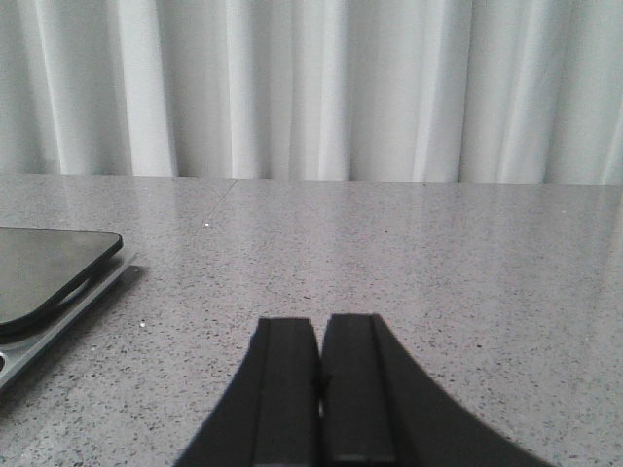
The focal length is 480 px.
Question: Please tell me the depth of the spot at pixel x=36, y=443 as seen from the camera.
Answer: Roughly 23.0 cm.

Question: How far off is the spot at pixel x=541, y=441 from the spot at pixel x=198, y=107?
Answer: Estimated: 61.0 cm.

Question: I want to know how far the spot at pixel x=610, y=337 is from the camera.
Answer: 32.1 cm from the camera.

Question: How far back from the lens is the spot at pixel x=541, y=441?
Answer: 23.5 cm from the camera.

Question: Is the spot at pixel x=604, y=433 less than 52 cm from the camera?
Answer: yes

Question: Please report the distance between the lens and the spot at pixel x=525, y=406.
Answer: Approximately 25.8 cm.

